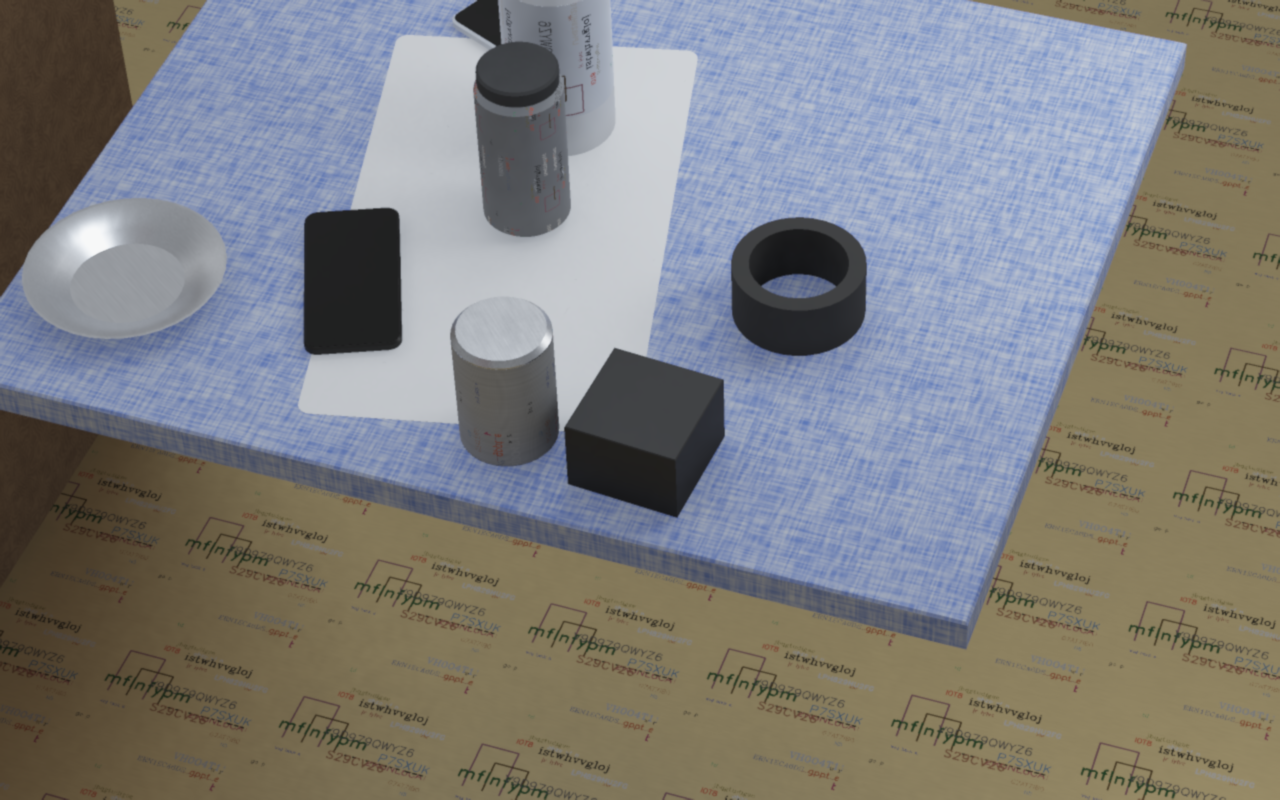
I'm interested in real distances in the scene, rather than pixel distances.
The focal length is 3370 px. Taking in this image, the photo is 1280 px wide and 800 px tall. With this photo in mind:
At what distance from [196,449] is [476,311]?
0.830 feet

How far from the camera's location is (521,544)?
3285 mm

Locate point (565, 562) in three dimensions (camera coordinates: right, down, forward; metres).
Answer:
(-0.072, 0.157, 3.267)

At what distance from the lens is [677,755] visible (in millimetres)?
3098

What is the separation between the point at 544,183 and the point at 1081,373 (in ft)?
3.215

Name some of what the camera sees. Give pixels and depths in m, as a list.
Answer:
- phone [352,281]: 2.609 m

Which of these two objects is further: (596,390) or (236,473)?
(236,473)

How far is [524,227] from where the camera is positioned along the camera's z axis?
263.5 cm

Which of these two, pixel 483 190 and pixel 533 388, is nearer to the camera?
pixel 533 388

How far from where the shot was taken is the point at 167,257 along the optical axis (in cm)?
264.1

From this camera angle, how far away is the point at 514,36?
2.643m

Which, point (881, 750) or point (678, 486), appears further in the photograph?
point (881, 750)

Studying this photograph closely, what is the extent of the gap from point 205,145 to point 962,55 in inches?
24.67

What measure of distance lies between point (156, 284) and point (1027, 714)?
966mm

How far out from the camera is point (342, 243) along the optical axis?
8.660ft

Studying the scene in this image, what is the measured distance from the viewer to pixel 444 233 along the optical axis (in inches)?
104.58

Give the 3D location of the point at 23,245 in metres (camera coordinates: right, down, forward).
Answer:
(-0.575, -0.144, 3.146)

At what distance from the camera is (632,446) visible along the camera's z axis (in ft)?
7.887
